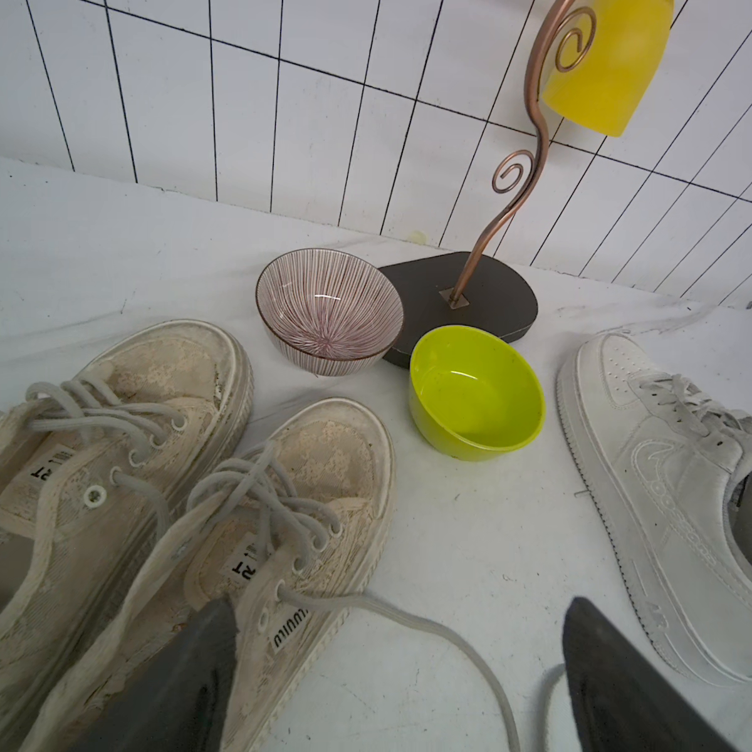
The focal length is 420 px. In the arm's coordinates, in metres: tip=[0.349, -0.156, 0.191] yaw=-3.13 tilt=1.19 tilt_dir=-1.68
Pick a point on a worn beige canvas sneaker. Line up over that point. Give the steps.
Worn beige canvas sneaker: pixel (282, 528)
Going straight down, the gripper lands at: (296, 689)
Offset right in the picture ≈ -0.019 m
Offset up in the picture ≈ 0.054 m
Picture right, in the arm's axes = (cos(yaw), sin(yaw)) = (cos(-3.13), sin(-3.13)) = (-1.000, -0.012)
Picture up, in the arm's axes = (-sin(yaw), cos(yaw)) = (0.012, -1.000)
Move = offset right · picture right + offset up · picture up = -0.019 · (-1.000, -0.012) + 0.054 · (0.012, -1.000) = (0.020, -0.054) m
Goal = tip + move = (0.349, -0.156) + (0.020, -0.054) = (0.369, -0.210) m
Distance to move = √(0.020² + (-0.054)²) = 0.058 m
Lined up to begin with (within 0.02 m)? 0.058 ≥ 0.02, so no
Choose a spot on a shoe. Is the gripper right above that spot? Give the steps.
Shoe: pixel (692, 481)
Going straight down, the gripper lands at: (296, 689)
Offset right in the picture ≈ 0.240 m
Offset up in the picture ≈ 0.109 m
Picture right, in the arm's axes = (cos(yaw), sin(yaw)) = (cos(-3.13), sin(-3.13)) = (-1.000, -0.012)
Picture up, in the arm's axes = (-sin(yaw), cos(yaw)) = (0.012, -1.000)
Move = offset right · picture right + offset up · picture up = 0.240 · (-1.000, -0.012) + 0.109 · (0.012, -1.000) = (-0.239, -0.112) m
Goal = tip + move = (0.349, -0.156) + (-0.239, -0.112) = (0.110, -0.268) m
Distance to move = √((-0.239)² + (-0.112)²) = 0.264 m
Lined up (within 0.02 m)? 0.264 ≥ 0.02, so no
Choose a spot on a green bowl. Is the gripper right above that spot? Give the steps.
Green bowl: pixel (475, 385)
Going straight down, the gripper lands at: (296, 689)
Offset right in the picture ≈ 0.134 m
Offset up in the picture ≈ 0.216 m
Picture right, in the arm's axes = (cos(yaw), sin(yaw)) = (cos(-3.13), sin(-3.13)) = (-1.000, -0.012)
Picture up, in the arm's axes = (-sin(yaw), cos(yaw)) = (0.012, -1.000)
Move = offset right · picture right + offset up · picture up = 0.134 · (-1.000, -0.012) + 0.216 · (0.012, -1.000) = (-0.131, -0.218) m
Goal = tip + move = (0.349, -0.156) + (-0.131, -0.218) = (0.218, -0.374) m
Distance to move = √((-0.131)² + (-0.218)²) = 0.254 m
Lined up (within 0.02 m)? 0.254 ≥ 0.02, so no
